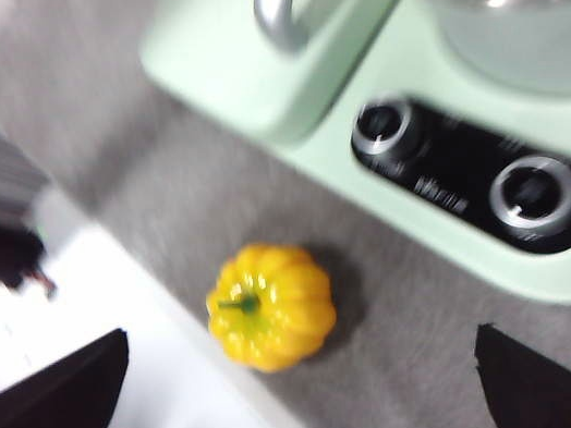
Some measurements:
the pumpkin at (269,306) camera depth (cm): 29.5
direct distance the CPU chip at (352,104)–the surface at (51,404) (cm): not visible
